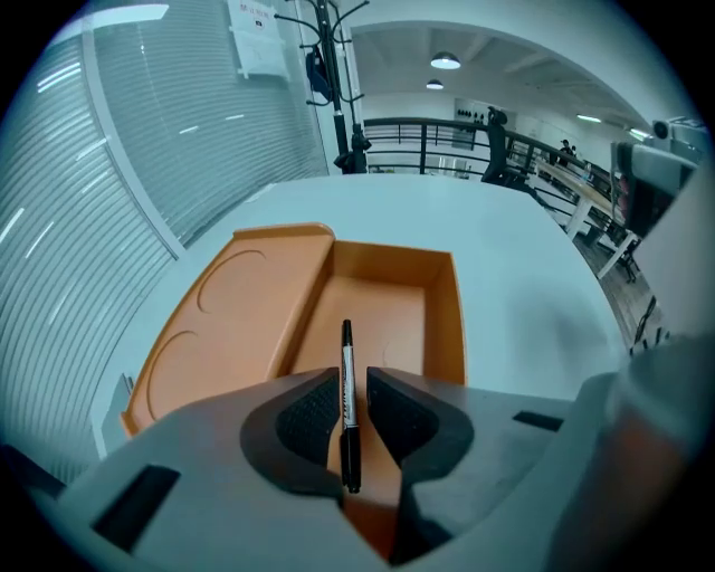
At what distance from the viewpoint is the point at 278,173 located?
2.314 ft

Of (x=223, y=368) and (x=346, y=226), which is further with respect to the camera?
(x=346, y=226)

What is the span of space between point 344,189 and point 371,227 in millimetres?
231

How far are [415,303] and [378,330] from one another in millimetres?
52

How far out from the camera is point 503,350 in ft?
0.452

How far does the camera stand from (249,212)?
44.9 cm

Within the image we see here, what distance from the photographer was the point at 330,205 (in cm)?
38.7

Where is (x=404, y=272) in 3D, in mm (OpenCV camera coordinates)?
(54, -16, 181)

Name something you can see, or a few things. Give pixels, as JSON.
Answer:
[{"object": "black pen", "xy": [348, 392]}]

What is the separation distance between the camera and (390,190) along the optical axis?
0.407 meters

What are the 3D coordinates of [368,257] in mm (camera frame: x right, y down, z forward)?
(13, -31, 178)

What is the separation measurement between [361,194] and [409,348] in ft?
1.271

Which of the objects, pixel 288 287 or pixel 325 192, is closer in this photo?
pixel 288 287

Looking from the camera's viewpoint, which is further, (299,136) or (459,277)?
(299,136)

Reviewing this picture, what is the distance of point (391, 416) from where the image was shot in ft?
0.247

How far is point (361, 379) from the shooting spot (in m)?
0.147

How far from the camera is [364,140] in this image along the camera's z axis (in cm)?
66.5

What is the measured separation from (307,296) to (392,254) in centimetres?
9.4
